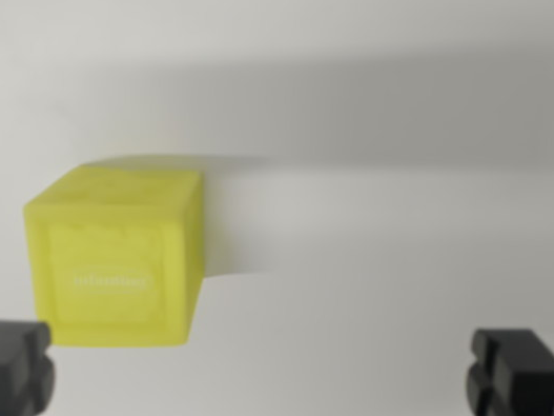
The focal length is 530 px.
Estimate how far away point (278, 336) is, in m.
0.258
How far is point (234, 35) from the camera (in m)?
0.217
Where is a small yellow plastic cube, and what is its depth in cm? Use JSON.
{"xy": [116, 243], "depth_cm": 19.0}
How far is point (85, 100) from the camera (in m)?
0.225
